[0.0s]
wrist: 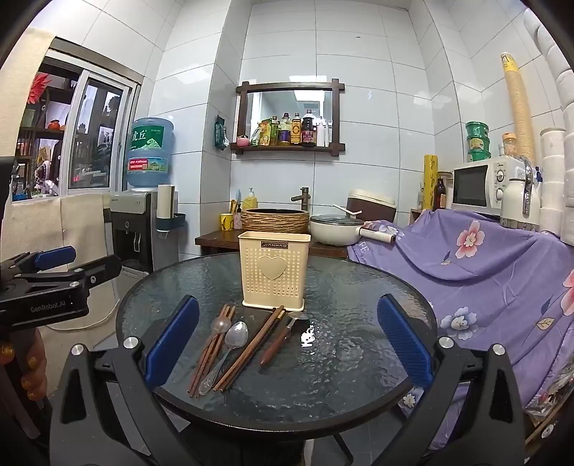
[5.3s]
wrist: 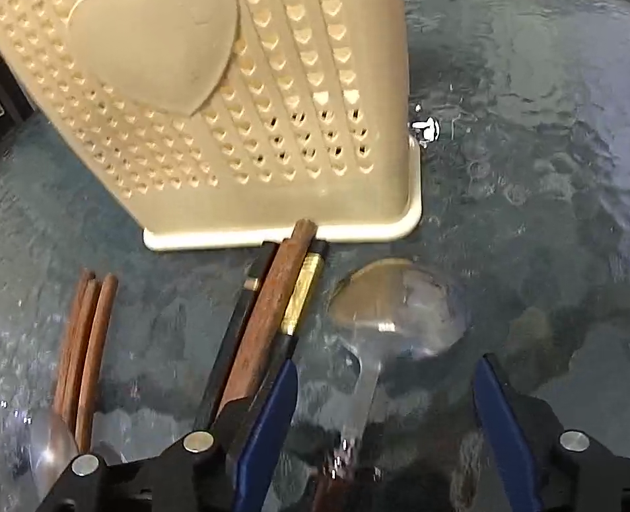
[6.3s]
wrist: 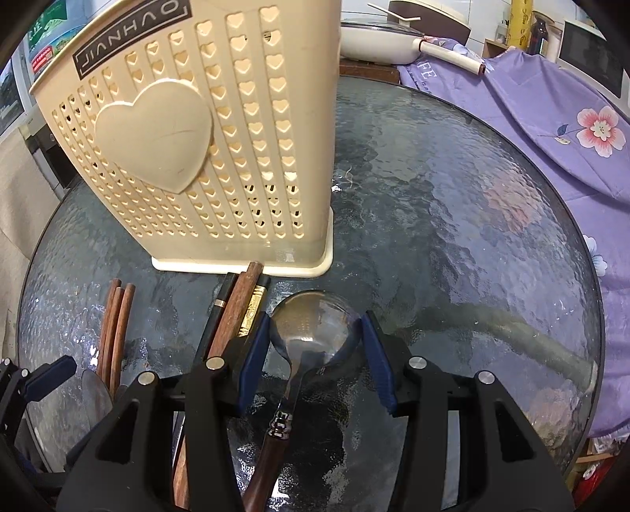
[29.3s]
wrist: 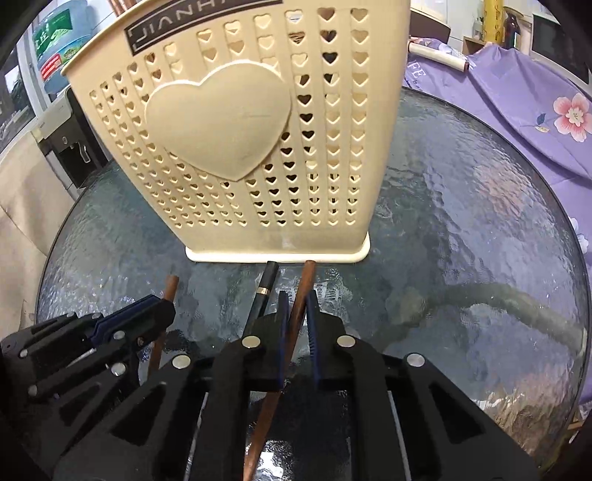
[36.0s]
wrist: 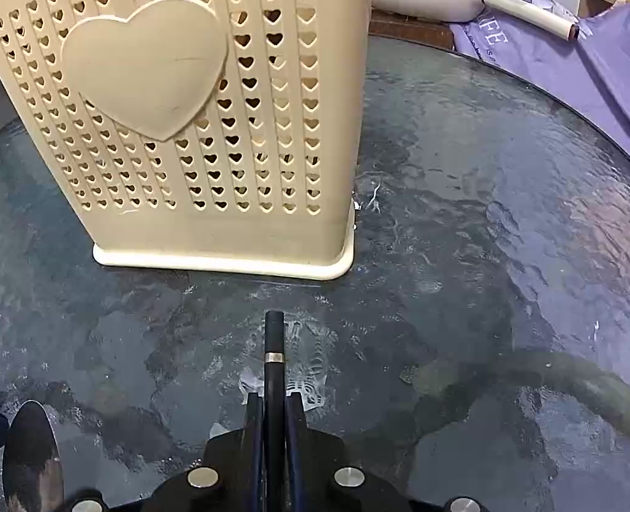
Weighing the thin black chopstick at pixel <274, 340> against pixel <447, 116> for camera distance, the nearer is the thin black chopstick at pixel <274, 340>.
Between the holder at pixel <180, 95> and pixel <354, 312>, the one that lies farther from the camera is pixel <354, 312>.
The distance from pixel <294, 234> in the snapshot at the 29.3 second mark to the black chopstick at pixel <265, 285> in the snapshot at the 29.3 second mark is 3.6cm.
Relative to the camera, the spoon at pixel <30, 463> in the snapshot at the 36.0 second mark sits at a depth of 9.5cm.
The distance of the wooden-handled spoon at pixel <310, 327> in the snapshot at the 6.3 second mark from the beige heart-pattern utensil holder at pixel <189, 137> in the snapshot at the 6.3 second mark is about 10.0cm.
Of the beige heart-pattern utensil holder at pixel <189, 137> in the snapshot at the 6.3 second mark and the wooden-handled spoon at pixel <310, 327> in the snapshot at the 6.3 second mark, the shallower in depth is the beige heart-pattern utensil holder.
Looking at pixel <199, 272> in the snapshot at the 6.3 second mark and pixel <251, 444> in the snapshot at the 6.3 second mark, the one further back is pixel <199, 272> in the snapshot at the 6.3 second mark.
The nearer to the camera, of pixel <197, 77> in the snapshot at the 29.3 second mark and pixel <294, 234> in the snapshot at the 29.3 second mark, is pixel <197, 77> in the snapshot at the 29.3 second mark.
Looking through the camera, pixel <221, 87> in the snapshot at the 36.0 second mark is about 10.7cm away.
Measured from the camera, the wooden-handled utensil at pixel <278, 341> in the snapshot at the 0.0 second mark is 32.5cm away.
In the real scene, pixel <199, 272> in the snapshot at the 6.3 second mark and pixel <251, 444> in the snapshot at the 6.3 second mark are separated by 11.2cm, point to point.
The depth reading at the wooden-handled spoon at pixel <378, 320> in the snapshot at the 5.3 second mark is 12.9cm.
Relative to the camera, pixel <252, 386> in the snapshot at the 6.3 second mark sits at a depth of 7.8cm.
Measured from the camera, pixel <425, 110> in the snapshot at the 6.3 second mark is 30.7cm away.
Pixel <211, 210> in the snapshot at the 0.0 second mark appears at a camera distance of 130.4cm.
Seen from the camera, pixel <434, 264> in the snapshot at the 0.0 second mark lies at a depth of 74.9cm.
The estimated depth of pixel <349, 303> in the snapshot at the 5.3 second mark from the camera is 13.7cm.
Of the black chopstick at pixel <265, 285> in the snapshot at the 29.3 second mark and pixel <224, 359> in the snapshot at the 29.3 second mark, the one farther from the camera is the black chopstick at pixel <265, 285> in the snapshot at the 29.3 second mark.
